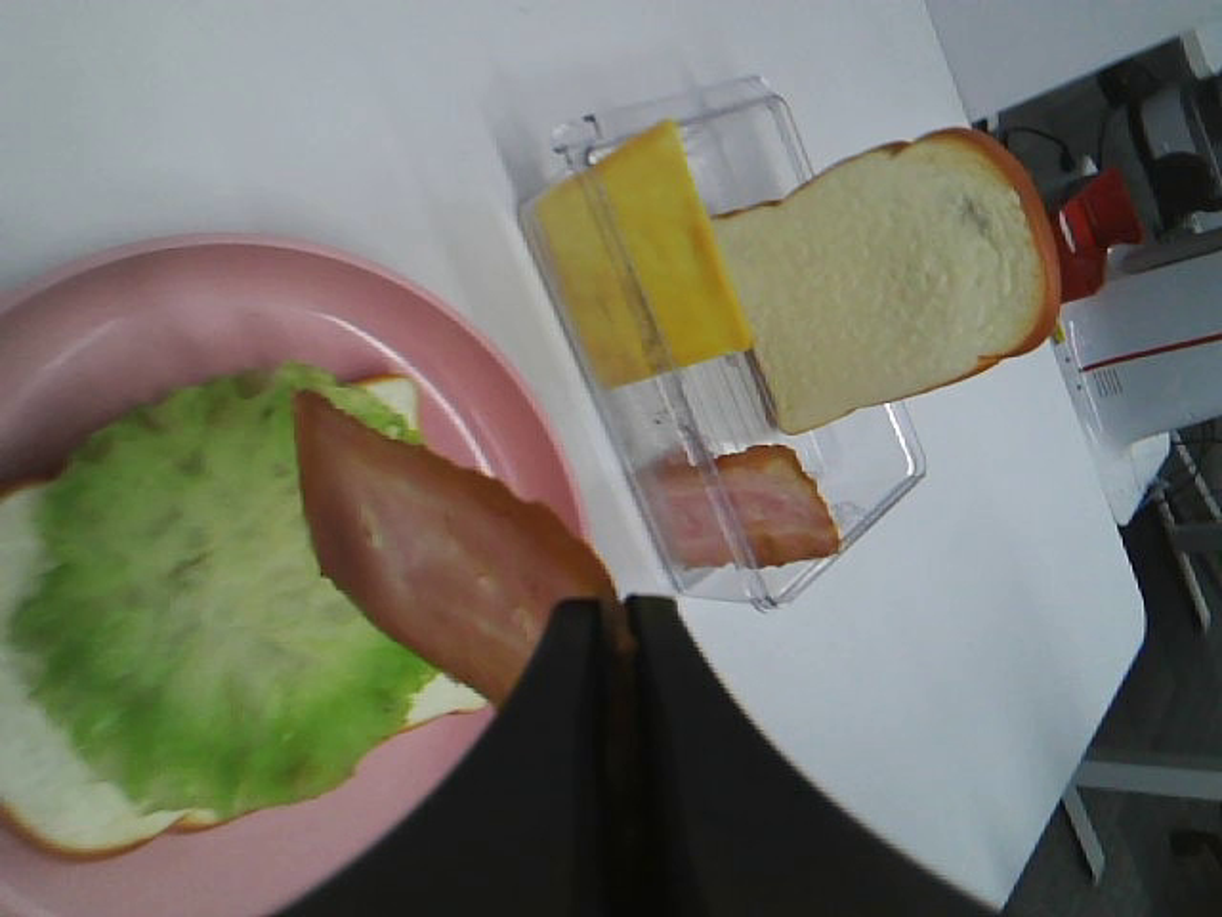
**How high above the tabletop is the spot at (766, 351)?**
1.7 centimetres

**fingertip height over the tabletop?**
18.8 centimetres

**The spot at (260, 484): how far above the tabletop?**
3.1 centimetres

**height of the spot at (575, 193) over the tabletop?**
3.8 centimetres

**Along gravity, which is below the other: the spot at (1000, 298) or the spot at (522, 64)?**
the spot at (522, 64)

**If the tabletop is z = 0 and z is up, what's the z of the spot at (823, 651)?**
0.0 centimetres

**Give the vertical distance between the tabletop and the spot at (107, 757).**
2.7 centimetres

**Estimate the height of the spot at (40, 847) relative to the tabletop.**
1.6 centimetres

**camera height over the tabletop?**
28.3 centimetres

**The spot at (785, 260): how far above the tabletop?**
4.1 centimetres

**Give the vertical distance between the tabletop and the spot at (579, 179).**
4.6 centimetres

